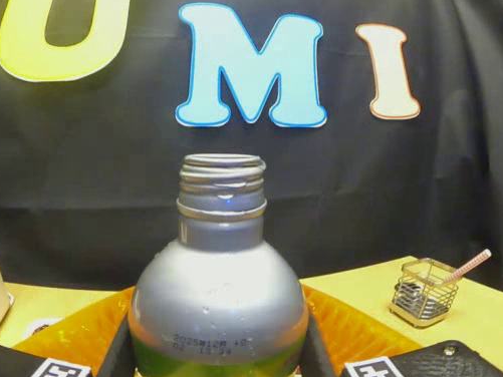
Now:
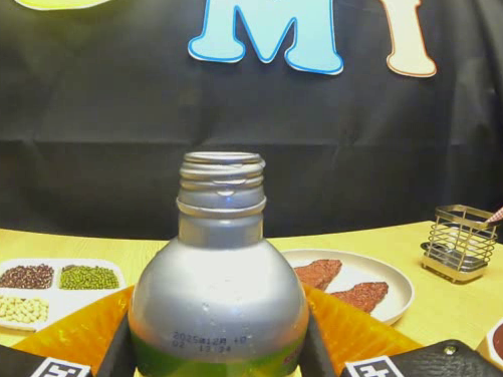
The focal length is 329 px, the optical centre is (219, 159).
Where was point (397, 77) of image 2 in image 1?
[379, 122]
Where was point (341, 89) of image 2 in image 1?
[324, 141]
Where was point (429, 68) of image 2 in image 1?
[412, 109]
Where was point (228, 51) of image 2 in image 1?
[214, 115]
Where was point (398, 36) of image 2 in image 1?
[382, 78]
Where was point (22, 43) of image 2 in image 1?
[16, 113]
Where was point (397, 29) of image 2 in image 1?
[381, 71]
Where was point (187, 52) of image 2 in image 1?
[175, 119]
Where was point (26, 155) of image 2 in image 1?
[33, 219]
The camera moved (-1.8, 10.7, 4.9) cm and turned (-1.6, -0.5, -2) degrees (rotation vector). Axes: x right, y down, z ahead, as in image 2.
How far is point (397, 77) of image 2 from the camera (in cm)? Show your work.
Match in image 1: (379, 122)
Lens distortion: too large to triangulate
Depth by eye ≈ 65.7 cm
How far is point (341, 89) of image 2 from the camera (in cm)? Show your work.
Match in image 1: (324, 141)
Lens distortion: too large to triangulate
Depth by eye ≈ 61.6 cm
